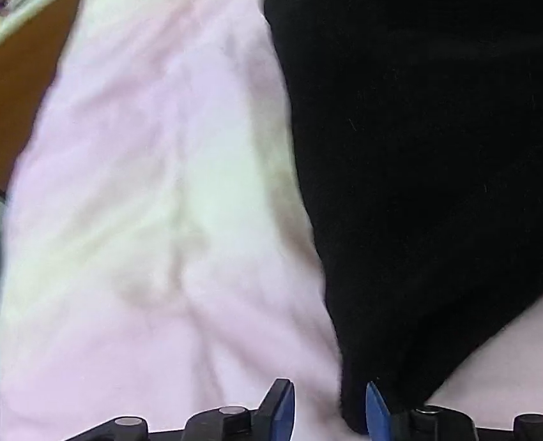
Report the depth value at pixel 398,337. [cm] I'd say 17 cm.
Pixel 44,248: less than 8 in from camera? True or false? False
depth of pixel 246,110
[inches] Approximately 13 in.
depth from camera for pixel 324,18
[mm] Roughly 259 mm.
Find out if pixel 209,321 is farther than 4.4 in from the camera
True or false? True
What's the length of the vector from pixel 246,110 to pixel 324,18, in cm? Straight line: 10 cm.
